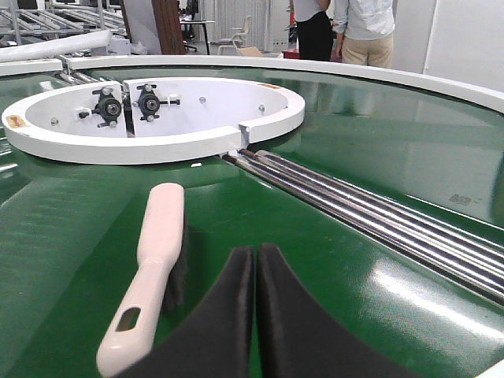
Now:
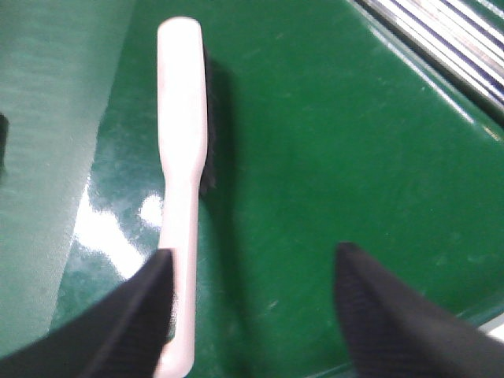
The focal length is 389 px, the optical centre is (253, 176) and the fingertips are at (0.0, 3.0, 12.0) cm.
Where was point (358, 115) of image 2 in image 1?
[313, 258]
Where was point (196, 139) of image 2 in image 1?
[171, 240]
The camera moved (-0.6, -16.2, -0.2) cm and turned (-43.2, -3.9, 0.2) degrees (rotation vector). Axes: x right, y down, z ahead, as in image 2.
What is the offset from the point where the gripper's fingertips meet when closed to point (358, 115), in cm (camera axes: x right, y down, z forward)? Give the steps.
In image 1: (313, 258)
Lens distortion: small
Corrected for the turn = (313, 258) rotated by (43.2, 3.9, -0.2) degrees = (352, -62)
Disparity in y = -62 − 115 = -177 px
Pixels from centre = -62 − 176 = -238 px
Depth = (focal length × move down − pixels from centre × move ahead) / disparity = (389 × (-16.2) − (-238) × (-0.2)) / (-177) = (-6301.8 − 47.6) / (-177) = -6349.4 / (-177) = 35.9 cm
Right of the camera = (x − centre x) × depth / focal length = (358 − 253) × 35.9 / 389 = 9.7 cm
Down from the camera = (y − centre y) × depth / focal length = (115 − 176) × 35.9 / 389 = -5.6 cm
Offset = (right, down, depth) − fingertips = (9.7, -5.6, 35.9) − (0.0, 3.0, 12.0) = (9.7, -8.6, 23.9) cm
Would the fingertips close on that exact spot? no
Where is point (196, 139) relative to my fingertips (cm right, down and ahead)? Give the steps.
In image 1: (171, 240)
Lens distortion: small
Corrected for the turn = (171, 240) rotated by (43.2, 3.9, -0.2) degrees = (187, -83)
Disparity in y = -83 − 139 = -222 px
Pixels from centre = -83 − 176 = -259 px
Depth = (focal length × move down − pixels from centre × move ahead) / disparity = (389 × (-16.2) − (-259) × (-0.2)) / (-222) = (-6301.8 − 51.8) / (-222) = -6353.6 / (-222) = 28.6 cm
Right of the camera = (x − centre x) × depth / focal length = (196 − 253) × 28.6 / 389 = -4.2 cm
Down from the camera = (y − centre y) × depth / focal length = (139 − 176) × 28.6 / 389 = -2.7 cm
Offset = (right, down, depth) − fingertips = (-4.2, -2.7, 28.6) − (0.0, 3.0, 12.0) = (-4.2, -5.7, 16.6) cm
Would the fingertips close on that exact spot? no
